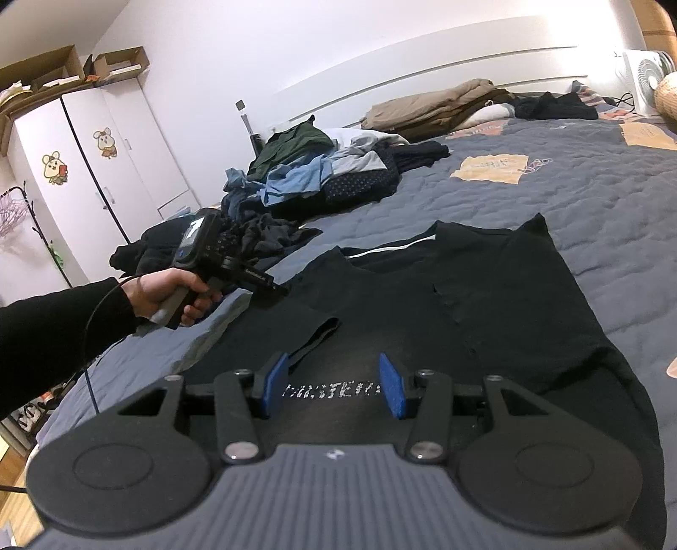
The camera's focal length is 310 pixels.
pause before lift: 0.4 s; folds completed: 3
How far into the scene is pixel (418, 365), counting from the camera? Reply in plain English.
11.3 inches from the camera.

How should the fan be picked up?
Gently, by its outer casing

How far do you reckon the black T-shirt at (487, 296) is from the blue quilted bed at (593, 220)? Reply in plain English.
Somewhere around 9.4 inches.

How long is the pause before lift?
0.4 s

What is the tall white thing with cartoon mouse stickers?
A wardrobe

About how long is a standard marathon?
A standard marathon is about 42.2 kilometres long.

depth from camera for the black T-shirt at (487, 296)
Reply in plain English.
12.3 inches, roughly.

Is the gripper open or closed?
The gripper is open.

